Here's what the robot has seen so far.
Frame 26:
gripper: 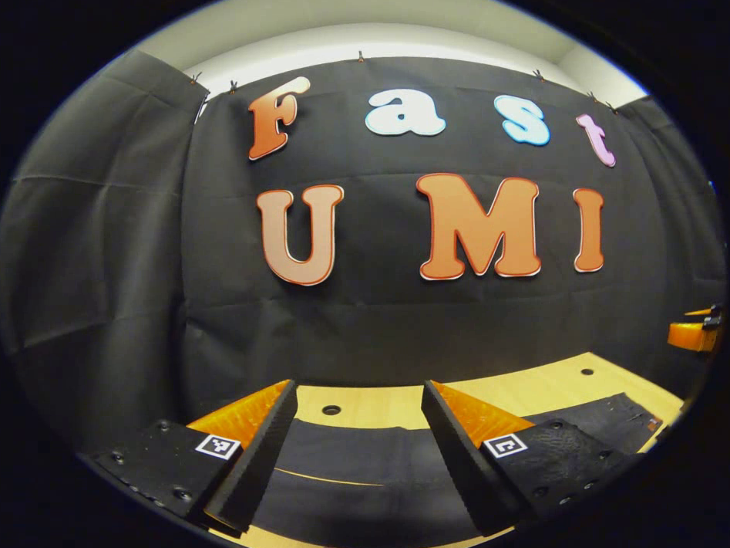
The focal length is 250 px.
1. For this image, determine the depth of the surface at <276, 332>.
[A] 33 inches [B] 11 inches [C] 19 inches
A
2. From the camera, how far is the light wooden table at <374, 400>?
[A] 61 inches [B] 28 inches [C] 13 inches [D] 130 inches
B
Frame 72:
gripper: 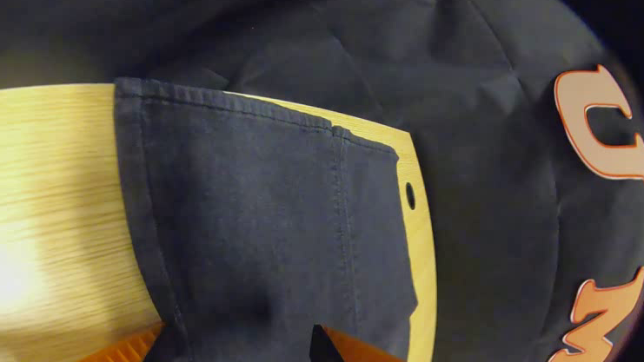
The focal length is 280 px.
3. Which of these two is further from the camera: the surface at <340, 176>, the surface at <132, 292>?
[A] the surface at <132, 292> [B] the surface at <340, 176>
B
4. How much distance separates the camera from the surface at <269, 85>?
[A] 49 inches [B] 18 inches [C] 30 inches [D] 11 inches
C
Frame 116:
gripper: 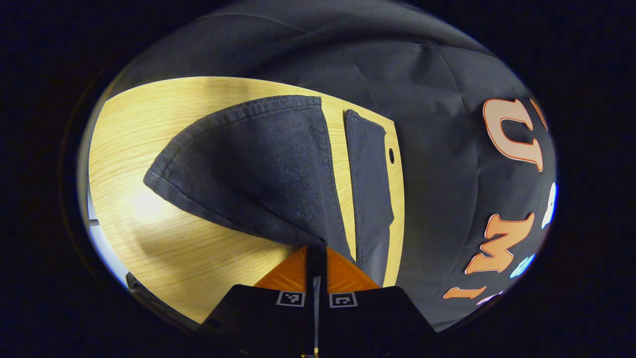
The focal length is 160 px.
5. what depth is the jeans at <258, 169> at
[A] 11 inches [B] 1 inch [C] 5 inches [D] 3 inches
C
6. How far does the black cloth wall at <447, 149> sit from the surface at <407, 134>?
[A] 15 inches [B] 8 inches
B
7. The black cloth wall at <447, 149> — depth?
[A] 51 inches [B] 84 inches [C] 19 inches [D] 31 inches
C
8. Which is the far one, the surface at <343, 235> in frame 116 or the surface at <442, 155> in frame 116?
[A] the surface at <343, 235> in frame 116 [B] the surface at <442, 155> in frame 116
B
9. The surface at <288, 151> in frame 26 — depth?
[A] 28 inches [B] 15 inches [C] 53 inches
A
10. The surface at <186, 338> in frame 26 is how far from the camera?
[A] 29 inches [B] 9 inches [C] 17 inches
A
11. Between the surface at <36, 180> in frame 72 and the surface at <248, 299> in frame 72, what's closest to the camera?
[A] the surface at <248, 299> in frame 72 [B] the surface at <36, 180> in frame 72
B
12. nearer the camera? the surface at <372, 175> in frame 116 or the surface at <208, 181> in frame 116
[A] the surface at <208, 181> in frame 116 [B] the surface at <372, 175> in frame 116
A
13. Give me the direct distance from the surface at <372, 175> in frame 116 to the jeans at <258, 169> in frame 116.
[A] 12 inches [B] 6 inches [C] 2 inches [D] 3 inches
A
